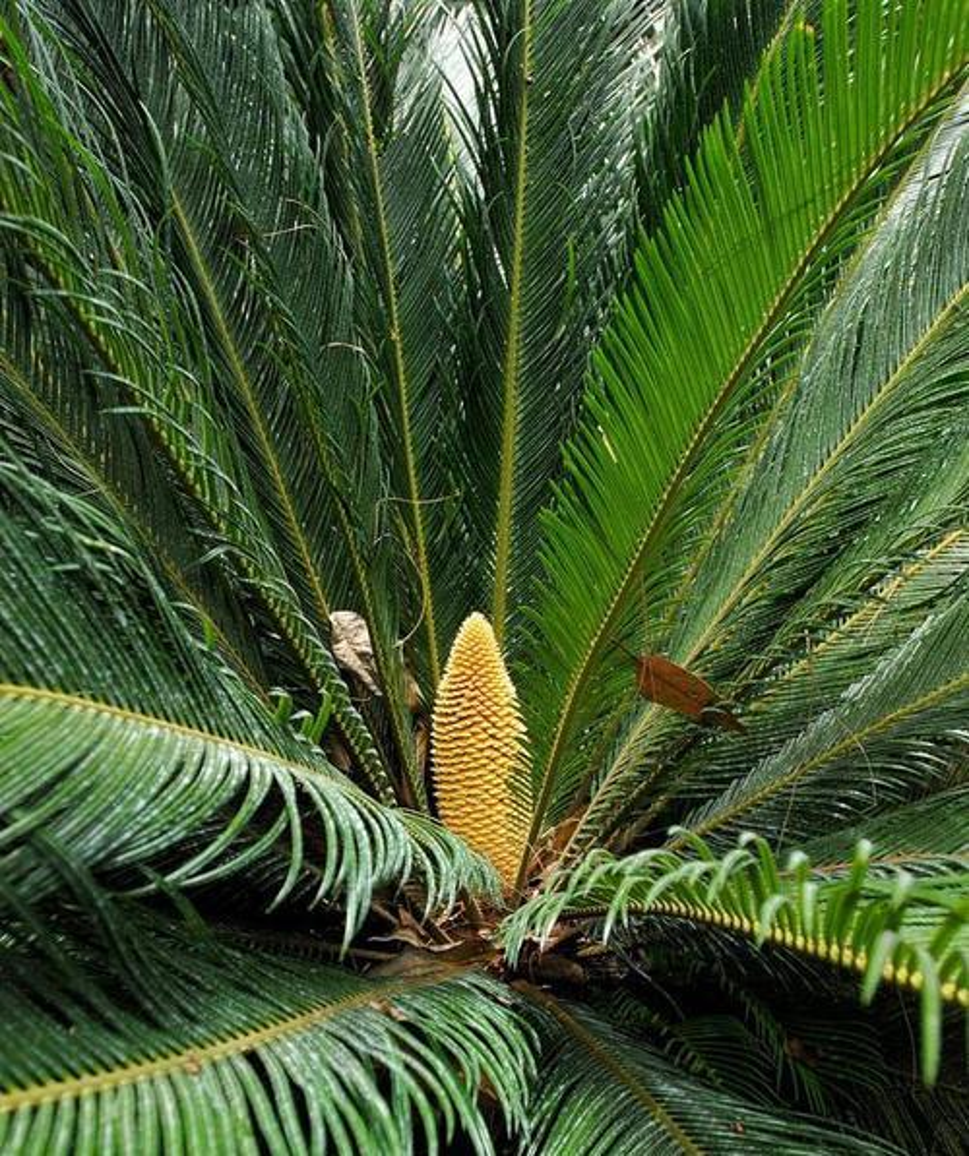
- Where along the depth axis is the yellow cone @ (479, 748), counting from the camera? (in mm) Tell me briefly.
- The distance between the lens and the yellow cone @ (479, 748) is 2162 mm.
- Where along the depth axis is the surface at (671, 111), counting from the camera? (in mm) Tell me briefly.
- The distance between the lens and the surface at (671, 111) is 2405 mm.
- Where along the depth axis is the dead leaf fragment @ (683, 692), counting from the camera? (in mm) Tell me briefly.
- The distance between the lens and the dead leaf fragment @ (683, 692) is 1931 mm.
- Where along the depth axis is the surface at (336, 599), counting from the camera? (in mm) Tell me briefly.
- The distance between the lens and the surface at (336, 599) is 2358 mm.
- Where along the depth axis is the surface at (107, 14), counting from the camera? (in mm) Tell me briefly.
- The distance between the lens and the surface at (107, 14) is 2179 mm.
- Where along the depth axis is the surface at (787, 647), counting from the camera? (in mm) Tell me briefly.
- The distance between the lens and the surface at (787, 647) is 2326 mm.
